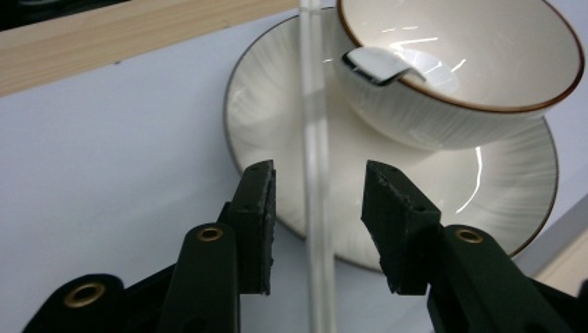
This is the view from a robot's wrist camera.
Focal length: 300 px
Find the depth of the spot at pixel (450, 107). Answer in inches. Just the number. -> 4.5
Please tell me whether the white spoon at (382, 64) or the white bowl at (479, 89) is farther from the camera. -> white bowl
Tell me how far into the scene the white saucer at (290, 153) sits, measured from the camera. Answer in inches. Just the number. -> 6.9
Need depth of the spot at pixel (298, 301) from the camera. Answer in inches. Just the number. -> 5.8
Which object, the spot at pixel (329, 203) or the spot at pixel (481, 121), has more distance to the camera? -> spot at pixel (329, 203)
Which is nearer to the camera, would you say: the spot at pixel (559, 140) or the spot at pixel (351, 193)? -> spot at pixel (351, 193)
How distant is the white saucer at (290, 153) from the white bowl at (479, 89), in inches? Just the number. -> 4.4
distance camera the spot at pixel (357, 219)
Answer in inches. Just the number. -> 6.2
